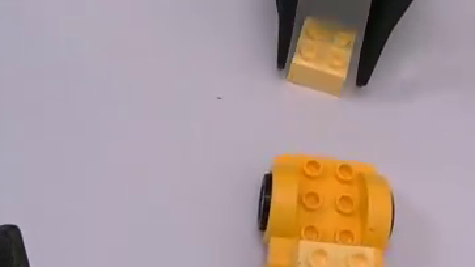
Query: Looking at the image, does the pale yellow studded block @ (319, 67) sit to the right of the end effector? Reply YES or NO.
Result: YES
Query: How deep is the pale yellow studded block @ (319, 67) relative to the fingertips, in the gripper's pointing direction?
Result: The pale yellow studded block @ (319, 67): 0.186 meters.
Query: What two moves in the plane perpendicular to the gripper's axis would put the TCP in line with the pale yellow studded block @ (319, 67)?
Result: Move 0.022 meters right and 0.054 meters down.
